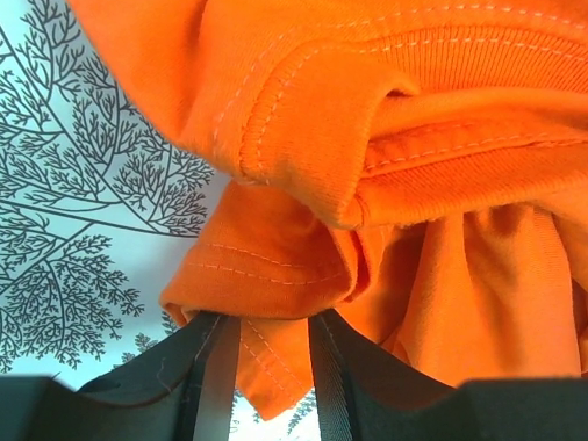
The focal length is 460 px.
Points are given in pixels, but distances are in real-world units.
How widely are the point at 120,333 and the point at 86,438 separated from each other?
111 millimetres

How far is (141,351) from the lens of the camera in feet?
0.482

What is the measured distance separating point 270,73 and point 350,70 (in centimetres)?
1.6

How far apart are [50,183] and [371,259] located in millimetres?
86

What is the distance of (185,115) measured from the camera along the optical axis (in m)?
0.097

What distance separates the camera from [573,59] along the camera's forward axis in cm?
11.5

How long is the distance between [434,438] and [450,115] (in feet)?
0.287

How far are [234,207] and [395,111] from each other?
0.155 ft

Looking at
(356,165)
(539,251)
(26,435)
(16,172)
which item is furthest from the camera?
(539,251)

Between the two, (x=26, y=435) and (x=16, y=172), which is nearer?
(x=26, y=435)

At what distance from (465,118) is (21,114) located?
0.352ft

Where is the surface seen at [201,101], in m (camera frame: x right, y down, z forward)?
(-0.018, -0.024, 0.091)

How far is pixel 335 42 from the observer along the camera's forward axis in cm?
9.4

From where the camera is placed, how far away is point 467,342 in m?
0.160

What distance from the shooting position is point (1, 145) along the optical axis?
11.0 cm

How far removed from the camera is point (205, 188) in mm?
132

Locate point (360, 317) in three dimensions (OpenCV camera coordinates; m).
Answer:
(0.023, 0.033, 0.155)

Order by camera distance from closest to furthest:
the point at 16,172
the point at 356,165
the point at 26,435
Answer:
1. the point at 26,435
2. the point at 356,165
3. the point at 16,172

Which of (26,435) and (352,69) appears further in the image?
(352,69)

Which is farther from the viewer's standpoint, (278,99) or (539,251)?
(539,251)

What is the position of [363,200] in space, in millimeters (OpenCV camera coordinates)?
(14, -4, 97)

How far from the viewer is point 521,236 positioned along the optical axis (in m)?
0.137

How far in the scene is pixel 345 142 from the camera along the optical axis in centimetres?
8.6
